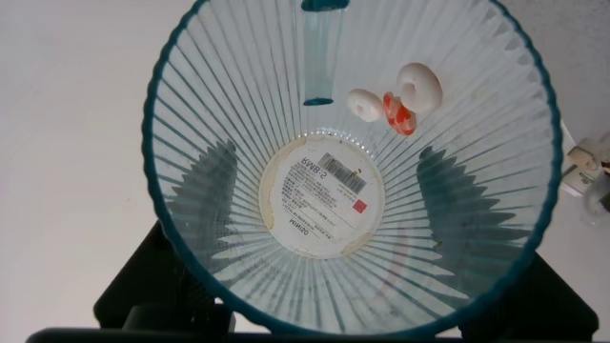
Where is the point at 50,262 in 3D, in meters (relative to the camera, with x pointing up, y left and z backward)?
(-0.105, 0.283, -0.348)

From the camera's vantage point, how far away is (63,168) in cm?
34.8

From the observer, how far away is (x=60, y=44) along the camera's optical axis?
1.148 ft

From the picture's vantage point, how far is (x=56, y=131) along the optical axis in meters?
0.349

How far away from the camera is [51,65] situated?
350 mm

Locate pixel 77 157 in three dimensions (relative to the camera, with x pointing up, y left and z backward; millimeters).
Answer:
(14, 253, -348)

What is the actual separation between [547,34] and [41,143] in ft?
2.003

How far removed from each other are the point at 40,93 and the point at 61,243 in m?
0.173

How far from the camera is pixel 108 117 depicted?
350mm

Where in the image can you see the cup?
[238,113]

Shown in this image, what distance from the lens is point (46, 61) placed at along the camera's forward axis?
35.0cm

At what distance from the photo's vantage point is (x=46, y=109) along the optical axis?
349 millimetres

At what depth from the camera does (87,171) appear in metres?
0.348

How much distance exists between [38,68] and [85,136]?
96mm
